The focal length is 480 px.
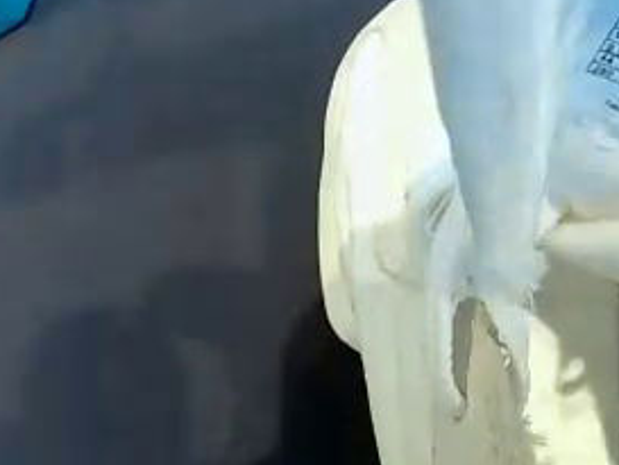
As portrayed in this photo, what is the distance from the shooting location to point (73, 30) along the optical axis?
259 mm

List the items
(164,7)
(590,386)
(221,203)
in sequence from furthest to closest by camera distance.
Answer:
(164,7), (221,203), (590,386)

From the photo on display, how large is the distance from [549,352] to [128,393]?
5.89 inches

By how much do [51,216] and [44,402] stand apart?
83mm

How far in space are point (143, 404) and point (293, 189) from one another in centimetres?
9.9

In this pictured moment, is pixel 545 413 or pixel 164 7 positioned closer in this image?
pixel 545 413

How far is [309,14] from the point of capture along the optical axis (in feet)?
0.733

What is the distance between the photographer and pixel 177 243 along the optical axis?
186mm

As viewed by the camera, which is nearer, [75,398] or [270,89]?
[75,398]

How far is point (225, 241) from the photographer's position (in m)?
0.182

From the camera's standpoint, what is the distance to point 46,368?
0.177 meters

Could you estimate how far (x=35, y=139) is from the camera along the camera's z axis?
228mm

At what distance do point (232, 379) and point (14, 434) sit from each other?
11.1cm

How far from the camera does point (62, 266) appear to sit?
0.634 feet

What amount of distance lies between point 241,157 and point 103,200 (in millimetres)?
66

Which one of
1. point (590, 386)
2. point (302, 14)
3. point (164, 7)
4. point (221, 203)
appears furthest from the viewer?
point (164, 7)

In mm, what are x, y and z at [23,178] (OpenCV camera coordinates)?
(-151, -34, 219)

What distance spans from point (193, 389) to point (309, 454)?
0.048 m

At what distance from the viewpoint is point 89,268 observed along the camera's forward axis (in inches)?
7.48

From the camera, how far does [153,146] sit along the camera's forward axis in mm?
207

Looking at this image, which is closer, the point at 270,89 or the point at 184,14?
the point at 270,89

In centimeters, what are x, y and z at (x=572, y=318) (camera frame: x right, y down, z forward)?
(7.8, 2.4, 12.6)

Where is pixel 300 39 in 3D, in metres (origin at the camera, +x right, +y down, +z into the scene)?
(-0.008, -0.092, 0.217)
